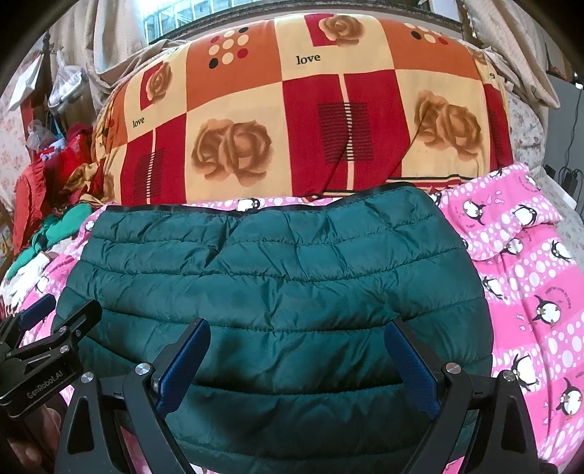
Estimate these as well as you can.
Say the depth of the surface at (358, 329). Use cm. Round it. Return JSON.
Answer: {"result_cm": 14}
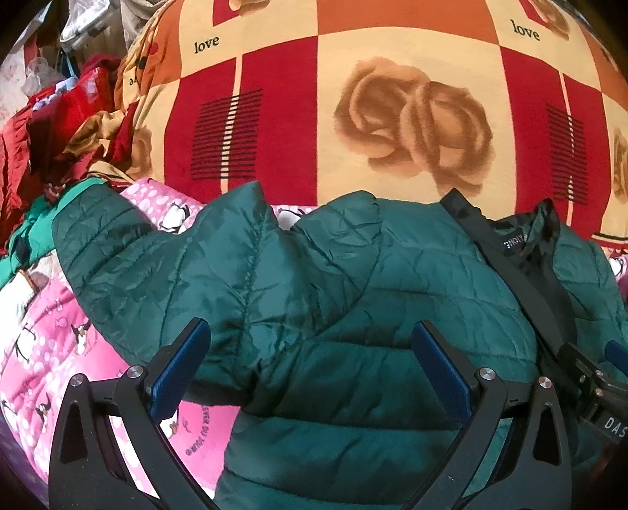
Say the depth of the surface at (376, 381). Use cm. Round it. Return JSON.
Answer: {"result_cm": 12}
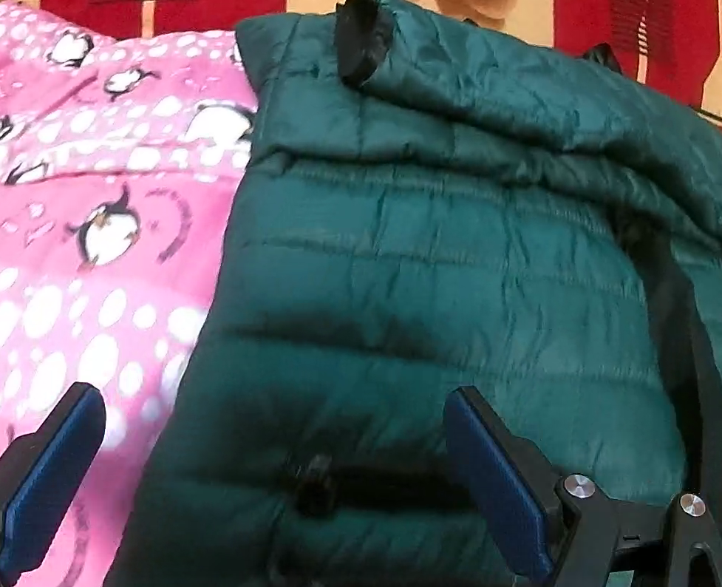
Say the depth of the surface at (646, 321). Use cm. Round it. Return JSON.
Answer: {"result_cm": 20}
